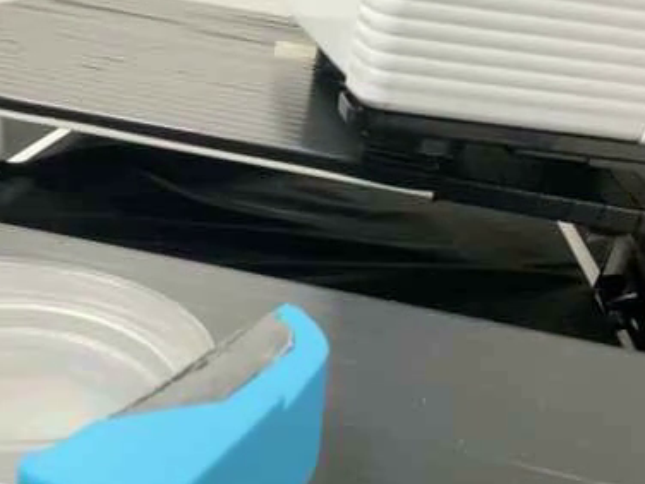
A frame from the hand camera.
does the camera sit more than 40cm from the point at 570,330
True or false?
true
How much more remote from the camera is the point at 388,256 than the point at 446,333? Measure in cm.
54.4
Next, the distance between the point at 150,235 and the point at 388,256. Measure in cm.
24.2
